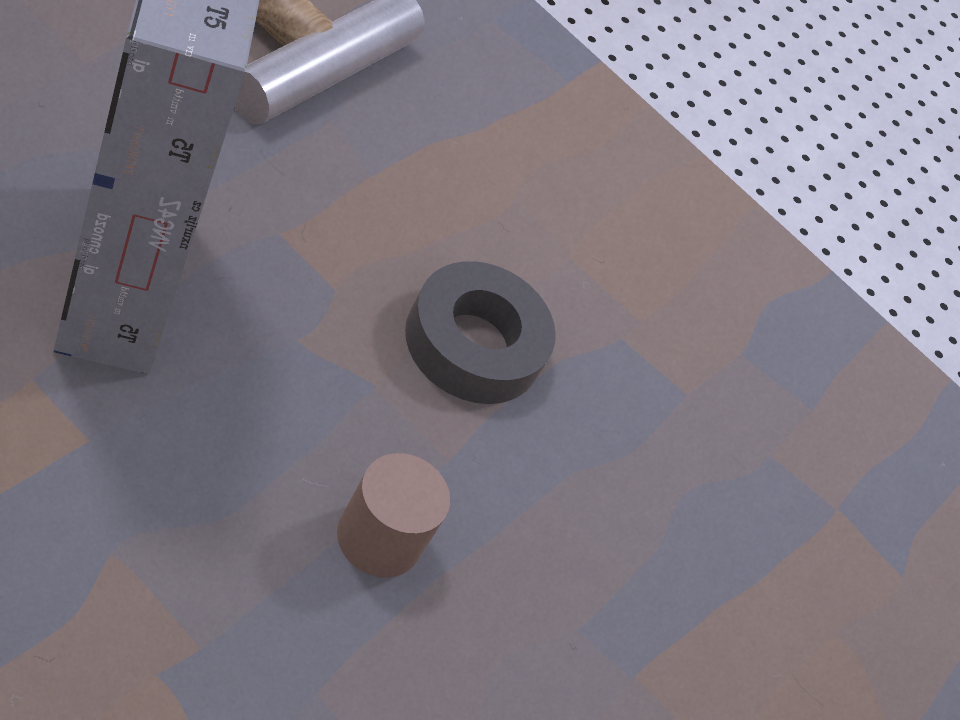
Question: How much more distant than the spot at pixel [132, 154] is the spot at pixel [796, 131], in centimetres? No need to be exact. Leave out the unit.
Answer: 140

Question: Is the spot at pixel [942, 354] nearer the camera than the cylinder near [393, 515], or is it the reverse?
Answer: cylinder near [393, 515]

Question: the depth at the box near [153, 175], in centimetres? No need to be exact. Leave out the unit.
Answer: 57

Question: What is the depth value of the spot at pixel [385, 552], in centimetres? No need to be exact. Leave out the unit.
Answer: 64

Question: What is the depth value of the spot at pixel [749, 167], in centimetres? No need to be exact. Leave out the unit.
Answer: 190

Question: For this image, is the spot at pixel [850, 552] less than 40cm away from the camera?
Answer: No

